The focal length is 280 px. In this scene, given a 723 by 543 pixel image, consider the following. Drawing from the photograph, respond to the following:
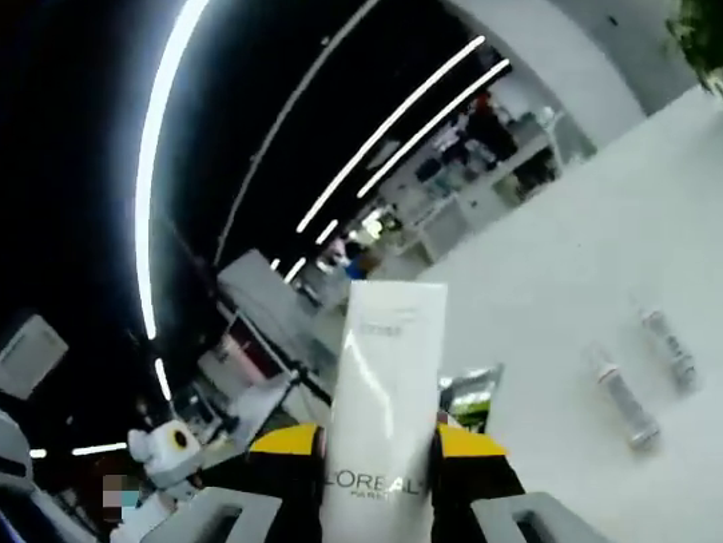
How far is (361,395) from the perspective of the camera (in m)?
0.101

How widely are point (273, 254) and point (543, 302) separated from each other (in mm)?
5214

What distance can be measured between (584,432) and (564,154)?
6.063 ft

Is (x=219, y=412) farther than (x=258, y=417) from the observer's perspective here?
Yes

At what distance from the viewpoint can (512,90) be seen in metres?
3.603

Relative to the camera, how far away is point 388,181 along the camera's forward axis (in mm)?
4410

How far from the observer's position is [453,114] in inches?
153.26

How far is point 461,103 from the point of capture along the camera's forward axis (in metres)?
3.864

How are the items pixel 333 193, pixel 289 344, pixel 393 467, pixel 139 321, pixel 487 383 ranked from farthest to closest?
pixel 333 193 → pixel 289 344 → pixel 139 321 → pixel 487 383 → pixel 393 467

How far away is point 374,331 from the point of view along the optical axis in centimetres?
11.6

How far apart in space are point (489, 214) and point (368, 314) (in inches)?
95.02

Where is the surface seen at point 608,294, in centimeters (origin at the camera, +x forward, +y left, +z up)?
(27.0, -32.9, -2.3)

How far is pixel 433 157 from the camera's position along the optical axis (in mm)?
4099

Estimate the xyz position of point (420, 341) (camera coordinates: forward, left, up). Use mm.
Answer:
(113, -24, -29)

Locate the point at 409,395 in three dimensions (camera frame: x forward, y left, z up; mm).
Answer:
(100, -18, -47)

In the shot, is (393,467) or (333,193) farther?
(333,193)

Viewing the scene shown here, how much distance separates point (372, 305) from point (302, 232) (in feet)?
16.646

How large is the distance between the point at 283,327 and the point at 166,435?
13.734 ft

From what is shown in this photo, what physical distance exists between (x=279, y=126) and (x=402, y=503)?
323.4cm

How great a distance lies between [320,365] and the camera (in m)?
4.180

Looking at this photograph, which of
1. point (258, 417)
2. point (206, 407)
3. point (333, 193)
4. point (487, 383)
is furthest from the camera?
point (333, 193)

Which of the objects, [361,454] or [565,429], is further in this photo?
[565,429]

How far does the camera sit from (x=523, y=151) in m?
2.193
